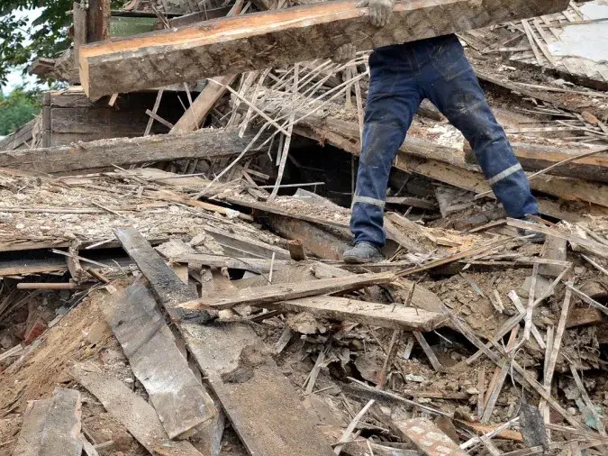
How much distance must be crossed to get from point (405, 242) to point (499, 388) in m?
1.19

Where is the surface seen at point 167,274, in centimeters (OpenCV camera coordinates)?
(-69, 23, 411)

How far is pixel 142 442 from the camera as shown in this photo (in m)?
3.01

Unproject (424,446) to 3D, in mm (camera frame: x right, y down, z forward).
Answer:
(414, 759, 3017)

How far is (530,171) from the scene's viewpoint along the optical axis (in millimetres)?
5246

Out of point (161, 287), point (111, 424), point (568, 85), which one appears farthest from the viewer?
point (568, 85)

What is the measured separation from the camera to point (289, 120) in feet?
22.7

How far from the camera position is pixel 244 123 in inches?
277

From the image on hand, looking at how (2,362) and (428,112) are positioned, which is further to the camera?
(428,112)

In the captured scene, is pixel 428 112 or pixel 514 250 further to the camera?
pixel 428 112

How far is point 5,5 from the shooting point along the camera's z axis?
684 inches

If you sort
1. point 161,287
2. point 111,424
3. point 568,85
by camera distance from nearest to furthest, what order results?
point 111,424, point 161,287, point 568,85

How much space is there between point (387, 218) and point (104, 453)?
243cm

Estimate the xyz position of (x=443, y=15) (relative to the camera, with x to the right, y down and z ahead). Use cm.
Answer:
(67, -103, 400)

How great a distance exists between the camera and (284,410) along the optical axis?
3140 millimetres

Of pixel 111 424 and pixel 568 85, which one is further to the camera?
pixel 568 85

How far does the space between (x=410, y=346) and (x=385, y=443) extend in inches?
23.2

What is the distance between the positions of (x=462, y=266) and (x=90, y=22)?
465 cm

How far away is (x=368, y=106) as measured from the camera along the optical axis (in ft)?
14.8

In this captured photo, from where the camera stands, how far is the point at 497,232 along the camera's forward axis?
4556mm

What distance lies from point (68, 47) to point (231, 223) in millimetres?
13131

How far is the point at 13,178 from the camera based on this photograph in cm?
620

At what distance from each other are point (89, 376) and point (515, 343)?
176cm
